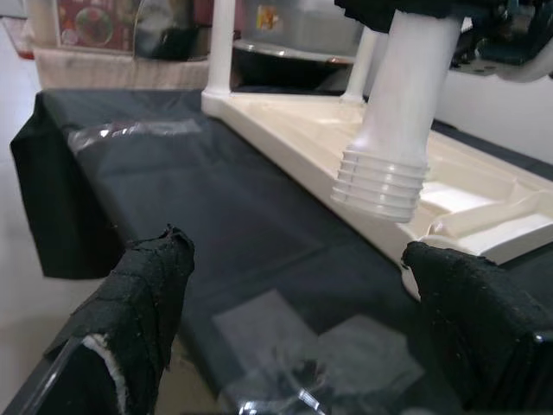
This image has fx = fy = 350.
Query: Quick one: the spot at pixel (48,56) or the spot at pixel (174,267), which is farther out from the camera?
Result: The spot at pixel (48,56)
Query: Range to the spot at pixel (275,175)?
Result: 45.0 centimeters
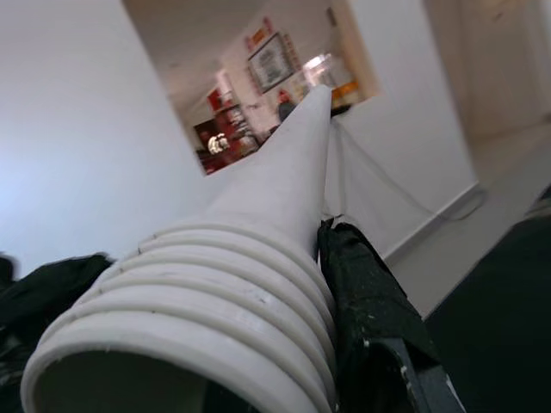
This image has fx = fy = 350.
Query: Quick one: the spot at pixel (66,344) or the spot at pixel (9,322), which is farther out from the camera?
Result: The spot at pixel (9,322)
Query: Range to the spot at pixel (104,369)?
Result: 7.3 centimeters
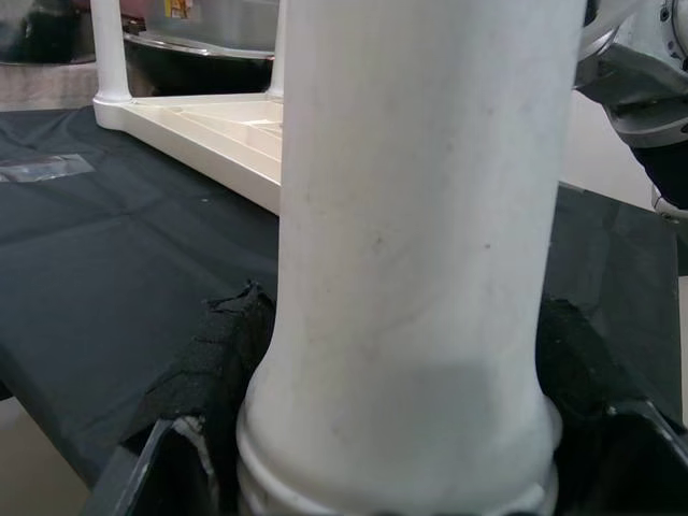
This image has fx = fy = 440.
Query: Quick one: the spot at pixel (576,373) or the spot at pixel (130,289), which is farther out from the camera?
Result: The spot at pixel (130,289)
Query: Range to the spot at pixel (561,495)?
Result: 6.3 centimeters
